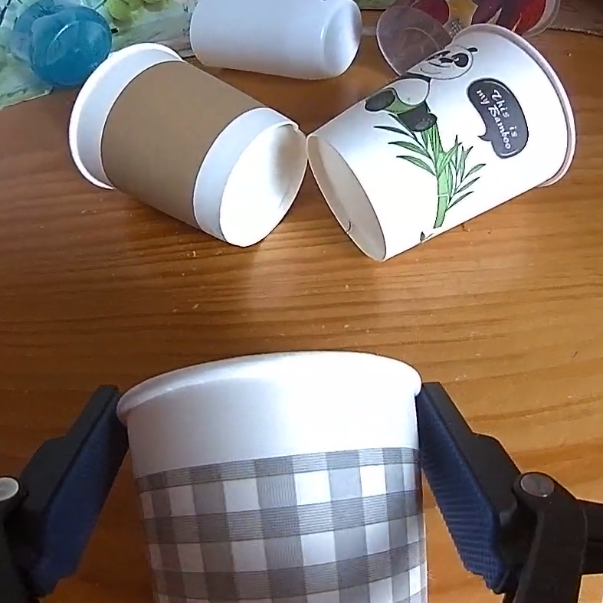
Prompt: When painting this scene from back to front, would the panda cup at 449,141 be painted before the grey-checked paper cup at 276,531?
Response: yes

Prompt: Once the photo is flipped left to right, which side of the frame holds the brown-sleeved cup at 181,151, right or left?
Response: right

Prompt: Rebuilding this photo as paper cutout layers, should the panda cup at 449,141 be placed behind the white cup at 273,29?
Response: no

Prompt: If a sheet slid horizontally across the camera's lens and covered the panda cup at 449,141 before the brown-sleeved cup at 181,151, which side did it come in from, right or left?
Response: right

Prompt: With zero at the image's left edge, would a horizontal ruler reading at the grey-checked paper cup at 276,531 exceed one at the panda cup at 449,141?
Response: no

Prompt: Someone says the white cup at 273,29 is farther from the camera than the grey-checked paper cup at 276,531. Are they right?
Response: yes

